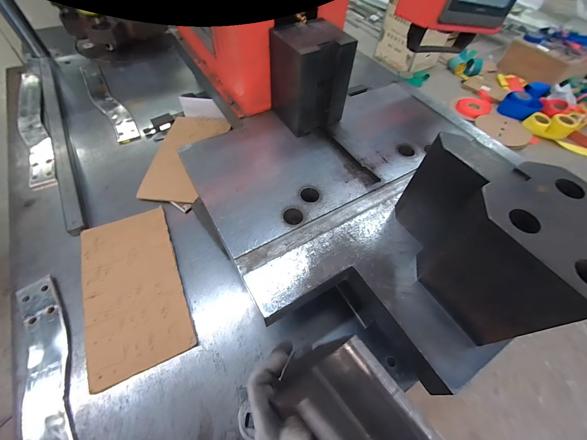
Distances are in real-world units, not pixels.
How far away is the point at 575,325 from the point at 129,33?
8.481 feet

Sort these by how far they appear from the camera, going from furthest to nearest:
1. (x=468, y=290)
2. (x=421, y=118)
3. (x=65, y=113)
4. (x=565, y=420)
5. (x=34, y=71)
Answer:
(x=565, y=420) → (x=34, y=71) → (x=65, y=113) → (x=421, y=118) → (x=468, y=290)

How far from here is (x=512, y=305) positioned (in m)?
0.271

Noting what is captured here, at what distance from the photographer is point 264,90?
0.568 m

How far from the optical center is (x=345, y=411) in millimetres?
234

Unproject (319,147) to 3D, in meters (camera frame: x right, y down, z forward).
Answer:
(0.054, -0.150, 0.542)

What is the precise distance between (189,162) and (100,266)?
0.278m

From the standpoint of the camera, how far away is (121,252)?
0.545 metres

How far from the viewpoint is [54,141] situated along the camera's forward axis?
0.719 meters

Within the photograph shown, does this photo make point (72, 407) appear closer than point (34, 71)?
Yes

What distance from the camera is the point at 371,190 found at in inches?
19.11

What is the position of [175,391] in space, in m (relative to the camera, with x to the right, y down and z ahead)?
(-0.189, 0.275, 0.420)

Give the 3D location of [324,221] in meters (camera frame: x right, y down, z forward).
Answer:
(0.052, 0.002, 0.443)

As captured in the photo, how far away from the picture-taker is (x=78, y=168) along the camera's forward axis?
67.9 cm

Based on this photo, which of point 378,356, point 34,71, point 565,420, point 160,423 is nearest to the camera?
point 160,423

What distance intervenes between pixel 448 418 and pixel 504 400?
0.340m

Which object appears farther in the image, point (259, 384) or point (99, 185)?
point (99, 185)

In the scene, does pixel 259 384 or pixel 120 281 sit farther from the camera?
pixel 120 281

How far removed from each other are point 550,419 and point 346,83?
1.770 meters

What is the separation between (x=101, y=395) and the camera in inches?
16.19

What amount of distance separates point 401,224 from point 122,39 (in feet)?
4.019

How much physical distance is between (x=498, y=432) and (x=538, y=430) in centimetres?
20.9

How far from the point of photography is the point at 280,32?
1.538 feet
